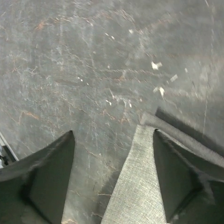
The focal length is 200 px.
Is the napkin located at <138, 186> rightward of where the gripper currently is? yes
